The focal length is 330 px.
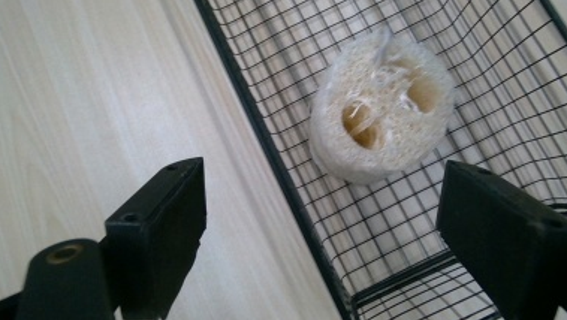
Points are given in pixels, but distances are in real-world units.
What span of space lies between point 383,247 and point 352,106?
0.370 feet

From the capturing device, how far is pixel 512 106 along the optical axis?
0.694 feet

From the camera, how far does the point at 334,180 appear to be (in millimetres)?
220

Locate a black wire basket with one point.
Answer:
(273, 145)

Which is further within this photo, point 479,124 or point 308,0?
point 308,0

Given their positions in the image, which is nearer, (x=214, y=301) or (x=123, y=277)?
(x=123, y=277)

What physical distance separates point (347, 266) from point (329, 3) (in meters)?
0.185

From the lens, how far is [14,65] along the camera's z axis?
253 millimetres

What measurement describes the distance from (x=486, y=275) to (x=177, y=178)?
0.079 m

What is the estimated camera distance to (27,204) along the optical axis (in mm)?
240

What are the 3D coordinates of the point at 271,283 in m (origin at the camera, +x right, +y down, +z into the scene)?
(-0.008, 0.082, 0.219)

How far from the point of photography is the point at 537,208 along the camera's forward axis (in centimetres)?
6.7

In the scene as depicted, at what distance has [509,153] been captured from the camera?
211 millimetres

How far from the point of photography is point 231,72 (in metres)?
0.150

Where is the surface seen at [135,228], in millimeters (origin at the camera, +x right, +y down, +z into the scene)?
(-29, 13, 64)

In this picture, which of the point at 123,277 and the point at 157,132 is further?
the point at 157,132

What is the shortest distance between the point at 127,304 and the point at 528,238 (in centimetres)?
8.3

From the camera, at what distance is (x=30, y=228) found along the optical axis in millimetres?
238
